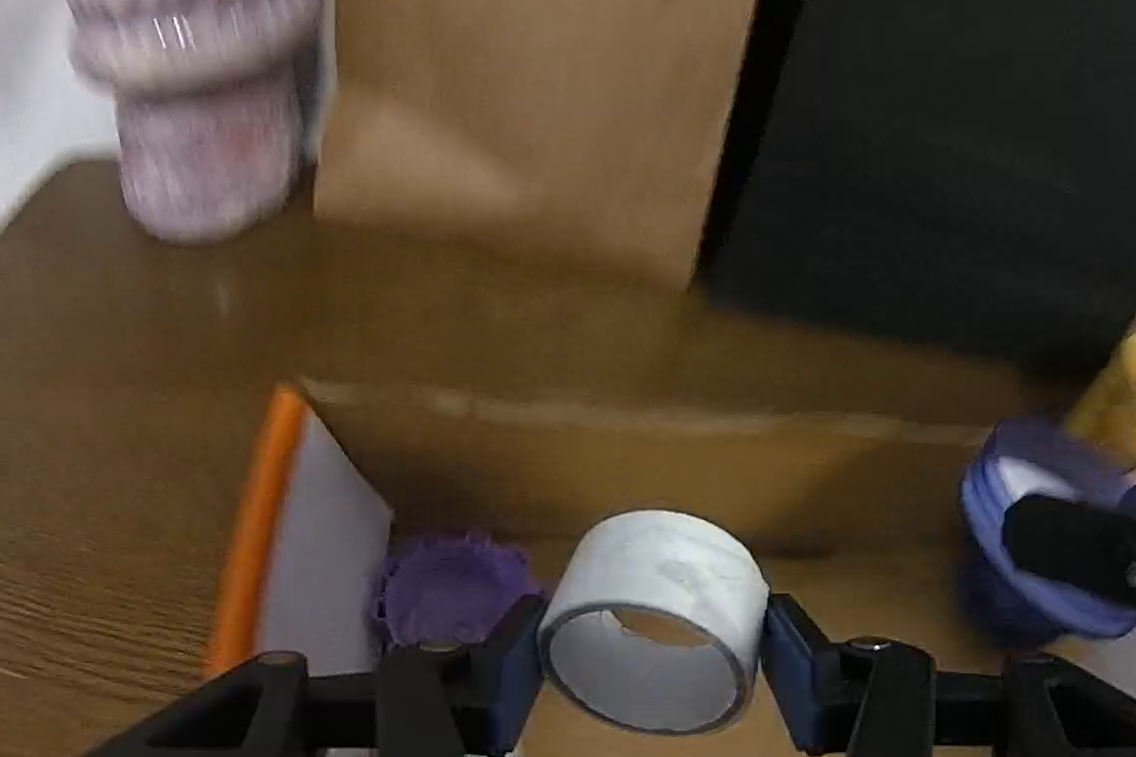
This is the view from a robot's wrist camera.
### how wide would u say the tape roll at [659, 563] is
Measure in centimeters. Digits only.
3.9

